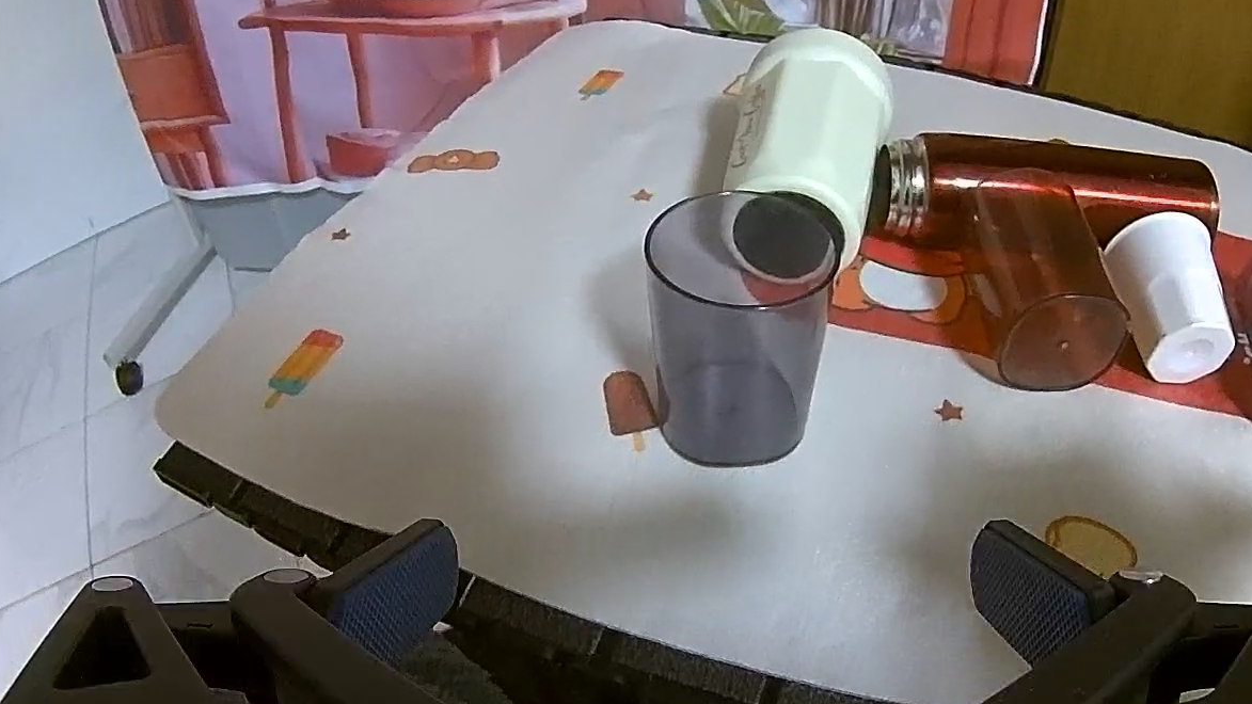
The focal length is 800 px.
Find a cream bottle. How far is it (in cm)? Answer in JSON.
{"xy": [811, 153], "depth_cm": 36.7}
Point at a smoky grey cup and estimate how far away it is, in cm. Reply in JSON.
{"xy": [733, 330], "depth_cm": 26.5}
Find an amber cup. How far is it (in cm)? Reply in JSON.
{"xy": [1051, 285], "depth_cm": 32.4}
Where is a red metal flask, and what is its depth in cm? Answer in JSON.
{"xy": [1059, 175], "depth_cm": 39.4}
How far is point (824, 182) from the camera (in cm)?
35.9
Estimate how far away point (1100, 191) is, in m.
0.390
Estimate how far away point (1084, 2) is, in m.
0.699
